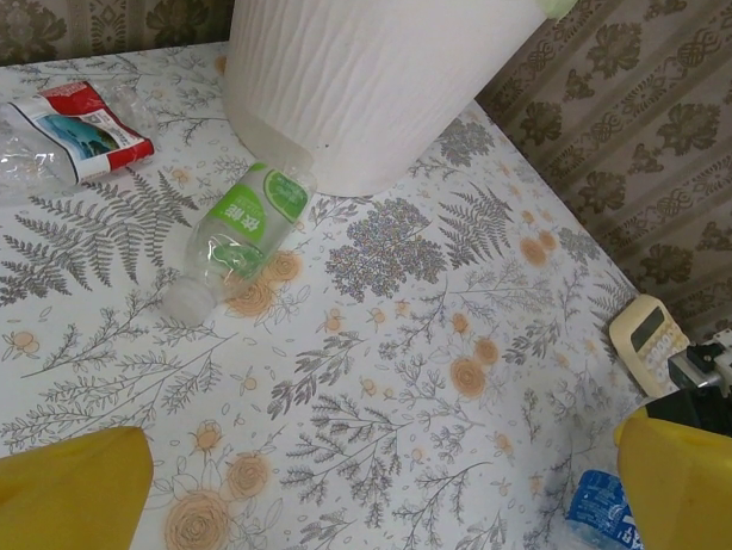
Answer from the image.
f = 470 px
Estimate the real-world distance between the tall round cream-white plastic bin @ (358, 73) and the green label @ (243, 222). Measure in mm. A rough figure will do.
140 mm.
Estimate the real-world distance between pixel (727, 100) and pixel (253, 542). Measure in mm. A rough figure will do.
685 mm.
Estimate the real-world distance between pixel (318, 383) and pixel (43, 412). Measure in mm. A rough figure will do.
185 mm.
Estimate the real-world distance between pixel (134, 170) and pixel (333, 168). Measure in mm. A rough figure will do.
172 mm.
What's the distance to pixel (253, 542) from the camera position (mm)? A rough figure will do.
304 mm.
